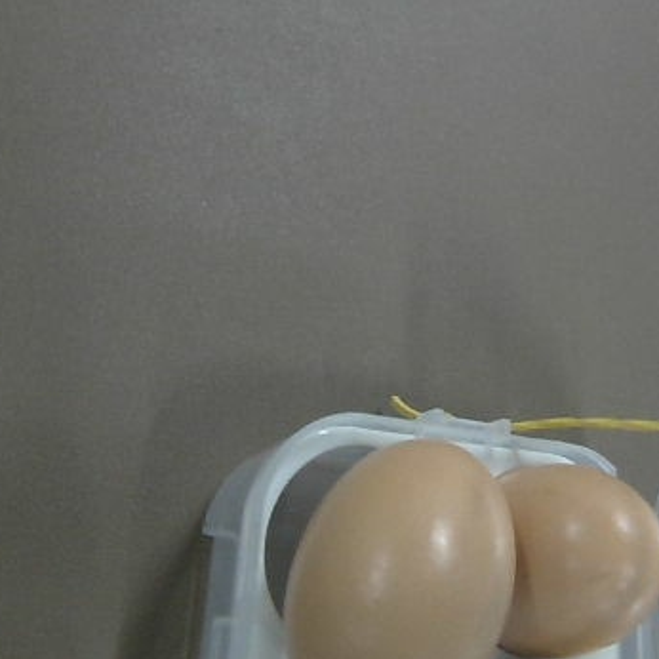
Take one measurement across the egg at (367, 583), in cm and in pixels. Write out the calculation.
Physical size ≈ 4.2 cm
Endpoints: (288, 583), (511, 583)
Size in pixels = 511 - 288 = 223 px
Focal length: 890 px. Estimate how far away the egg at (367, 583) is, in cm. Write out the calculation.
Distance = focal length · physical size / size in pixels = 890 · 4.2 / 223 = 16.8 cm
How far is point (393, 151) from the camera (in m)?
0.262
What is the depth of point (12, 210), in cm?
19.8
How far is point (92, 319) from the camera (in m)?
0.201
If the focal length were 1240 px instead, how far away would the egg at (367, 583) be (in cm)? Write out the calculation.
Distance = focal length · physical size / size in pixels = 1240 · 4.2 / 223 = 23.4 cm
